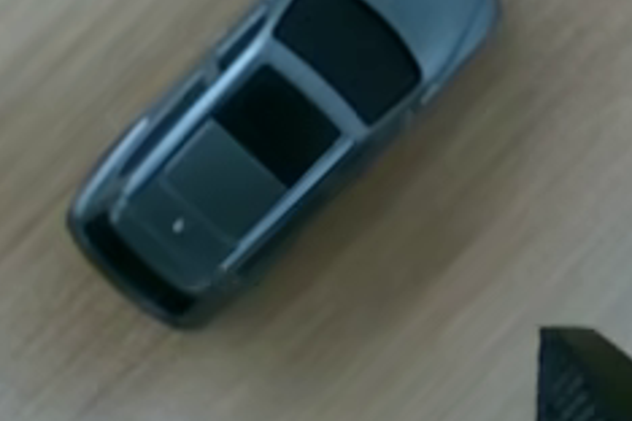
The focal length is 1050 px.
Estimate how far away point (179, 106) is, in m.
0.134
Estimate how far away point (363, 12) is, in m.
0.135
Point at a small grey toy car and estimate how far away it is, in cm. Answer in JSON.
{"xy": [284, 103], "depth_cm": 13.1}
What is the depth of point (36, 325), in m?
0.151
